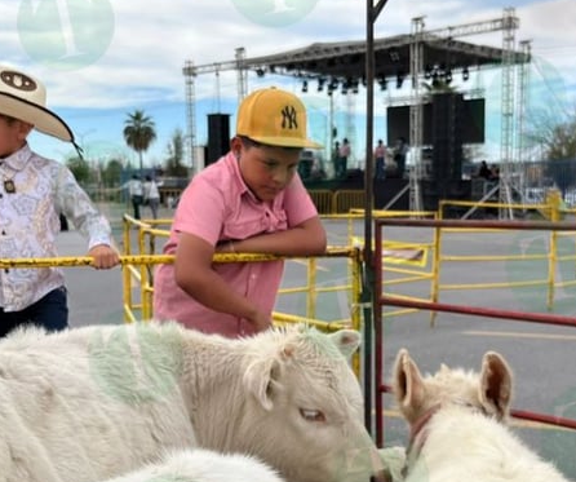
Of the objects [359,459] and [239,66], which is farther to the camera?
[239,66]

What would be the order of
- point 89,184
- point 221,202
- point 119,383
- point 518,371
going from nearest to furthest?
point 119,383, point 221,202, point 518,371, point 89,184

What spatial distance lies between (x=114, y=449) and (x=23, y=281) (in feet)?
4.50

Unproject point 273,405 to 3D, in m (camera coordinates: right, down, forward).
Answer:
(-0.06, 0.64, 2.96)

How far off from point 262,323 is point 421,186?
1084 inches

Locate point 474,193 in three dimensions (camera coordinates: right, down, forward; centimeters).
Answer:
(734, -187, 3015)

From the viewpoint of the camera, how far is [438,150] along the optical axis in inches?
1169

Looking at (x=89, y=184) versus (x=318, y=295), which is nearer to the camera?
(x=318, y=295)

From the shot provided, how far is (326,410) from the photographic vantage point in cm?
296

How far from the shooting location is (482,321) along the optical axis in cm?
1110

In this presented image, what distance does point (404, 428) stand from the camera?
6.22 meters

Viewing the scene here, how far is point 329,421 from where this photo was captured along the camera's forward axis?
117 inches

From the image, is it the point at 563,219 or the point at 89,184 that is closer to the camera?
the point at 563,219

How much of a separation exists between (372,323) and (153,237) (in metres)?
3.05

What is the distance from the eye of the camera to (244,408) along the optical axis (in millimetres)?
3010

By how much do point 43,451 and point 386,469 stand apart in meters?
1.30

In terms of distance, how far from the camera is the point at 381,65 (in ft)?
96.4

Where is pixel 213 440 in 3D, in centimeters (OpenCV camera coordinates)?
(-29, 79, 302)

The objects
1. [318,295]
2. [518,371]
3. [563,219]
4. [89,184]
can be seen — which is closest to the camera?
[518,371]

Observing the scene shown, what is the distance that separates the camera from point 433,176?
30.0 metres

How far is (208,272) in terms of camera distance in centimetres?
343

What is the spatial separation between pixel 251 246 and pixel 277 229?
211mm

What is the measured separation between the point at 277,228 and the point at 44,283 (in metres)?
1.13
